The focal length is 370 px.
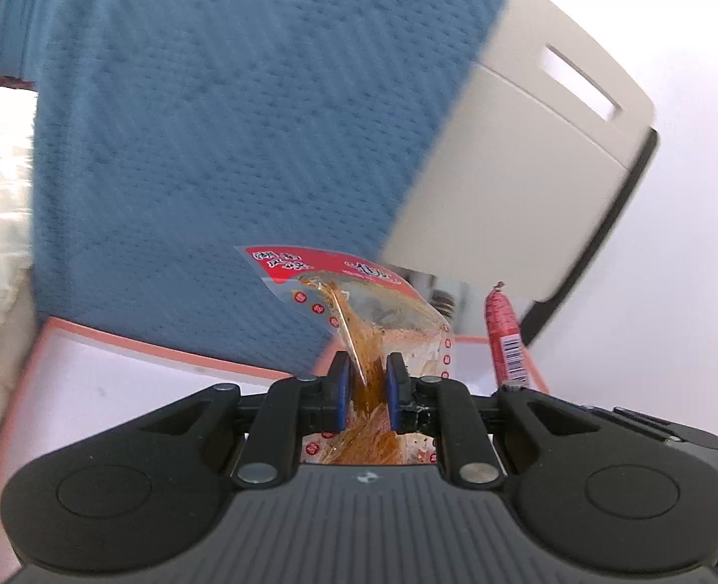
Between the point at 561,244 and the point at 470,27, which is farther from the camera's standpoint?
the point at 561,244

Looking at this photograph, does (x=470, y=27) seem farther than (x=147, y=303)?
No

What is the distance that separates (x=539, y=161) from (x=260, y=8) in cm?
30.6

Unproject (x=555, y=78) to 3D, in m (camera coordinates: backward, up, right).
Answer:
(-0.295, 0.214, 0.196)

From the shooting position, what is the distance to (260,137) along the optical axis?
252 mm

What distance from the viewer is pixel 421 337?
162mm

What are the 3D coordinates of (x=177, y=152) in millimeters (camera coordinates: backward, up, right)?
(-245, 102, -138)

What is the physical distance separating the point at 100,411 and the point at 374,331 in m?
0.337

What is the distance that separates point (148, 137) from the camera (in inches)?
9.10

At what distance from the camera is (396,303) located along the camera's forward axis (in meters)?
0.164

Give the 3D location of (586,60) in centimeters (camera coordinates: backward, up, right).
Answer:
(-28.0, 23.9, 23.4)

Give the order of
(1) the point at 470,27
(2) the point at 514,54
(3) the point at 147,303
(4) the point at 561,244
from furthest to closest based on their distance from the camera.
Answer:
1. (4) the point at 561,244
2. (3) the point at 147,303
3. (2) the point at 514,54
4. (1) the point at 470,27

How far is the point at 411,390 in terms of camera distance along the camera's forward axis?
0.109 meters

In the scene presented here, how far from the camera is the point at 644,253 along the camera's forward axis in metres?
0.512

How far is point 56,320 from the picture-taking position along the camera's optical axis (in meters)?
0.313

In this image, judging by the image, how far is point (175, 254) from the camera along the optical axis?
30.1 centimetres

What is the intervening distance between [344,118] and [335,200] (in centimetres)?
6.7

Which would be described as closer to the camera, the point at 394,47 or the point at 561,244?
the point at 394,47

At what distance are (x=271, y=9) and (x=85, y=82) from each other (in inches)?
5.84

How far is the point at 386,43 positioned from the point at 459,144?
0.130 meters

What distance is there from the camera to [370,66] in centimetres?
23.0

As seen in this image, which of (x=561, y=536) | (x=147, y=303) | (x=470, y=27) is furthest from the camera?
(x=147, y=303)

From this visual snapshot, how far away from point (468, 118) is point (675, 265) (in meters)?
0.463
